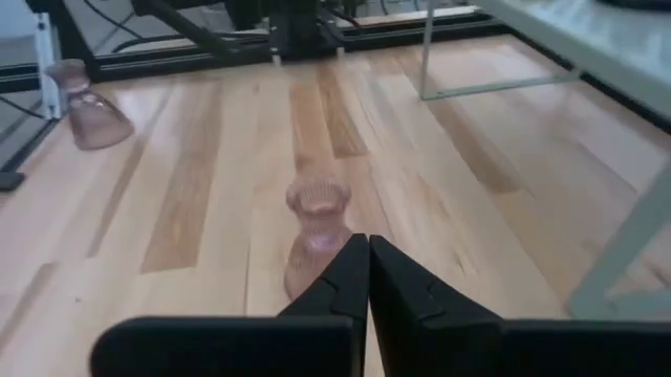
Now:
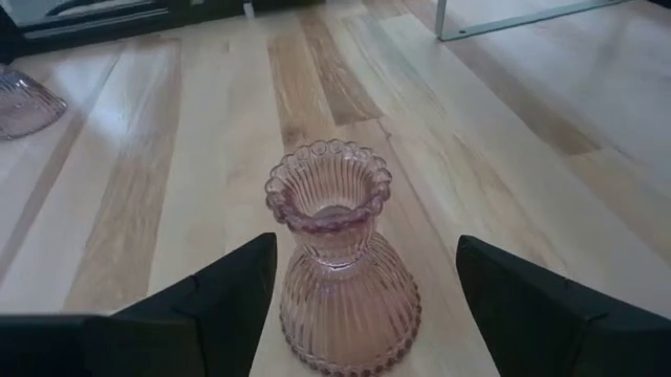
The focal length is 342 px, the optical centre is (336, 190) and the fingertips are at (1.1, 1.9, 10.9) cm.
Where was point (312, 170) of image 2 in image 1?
[311, 187]
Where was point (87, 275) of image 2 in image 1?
[157, 246]
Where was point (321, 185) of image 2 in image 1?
[316, 195]
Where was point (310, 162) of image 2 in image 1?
[311, 183]
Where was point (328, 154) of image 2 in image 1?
[321, 180]
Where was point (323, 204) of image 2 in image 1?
[317, 205]
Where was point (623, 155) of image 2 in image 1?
[532, 196]
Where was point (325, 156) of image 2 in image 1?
[319, 180]
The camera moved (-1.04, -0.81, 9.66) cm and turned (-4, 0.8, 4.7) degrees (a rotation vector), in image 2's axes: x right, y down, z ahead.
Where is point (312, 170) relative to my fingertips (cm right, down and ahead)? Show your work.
Match in image 1: (311, 187)
Lens distortion: small
With the camera's turn undone = (311, 187) rotated by (4, -0.8, -4.7) degrees = (305, 165)
Parallax in x = 305 − 312 = -7 px, too small to triangulate
Depth ≈ 11.8 cm
Right of the camera = (x − centre x) × depth / focal length = (312 − 336) × 11.8 / 342 = -0.8 cm
Down from the camera = (y − centre y) × depth / focal length = (170 − 190) × 11.8 / 342 = -0.7 cm
Offset = (right, down, depth) − fingertips = (-0.8, -0.7, 11.8) − (1.1, 1.9, 10.9) = (-1.9, -2.6, 0.9) cm
Between the fingers? no
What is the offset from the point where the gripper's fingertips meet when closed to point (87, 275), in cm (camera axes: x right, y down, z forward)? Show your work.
Match in image 1: (157, 246)
Lens distortion: small
With the camera's turn undone = (157, 246) rotated by (4, -0.8, -4.7) degrees = (157, 237)
Parallax in x = 157 − 87 = 70 px
Pixels from centre = 157 − 336 = -179 px
Depth = (focal length × move right − pixels from centre × move ahead) / parallax = (342 × (-1.04) − (-179) × 9.66) / 70 = (-355.68 − (-1729.14)) / 70 = 1373.46 / 70 = 19.6 cm
Right of the camera ≈ -14.5 cm
Down from the camera ≈ 5.0 cm
Offset = (right, down, depth) − fingertips = (-14.5, 5.0, 19.6) − (1.1, 1.9, 10.9) = (-15.6, 3.1, 8.7) cm
Between the fingers? no
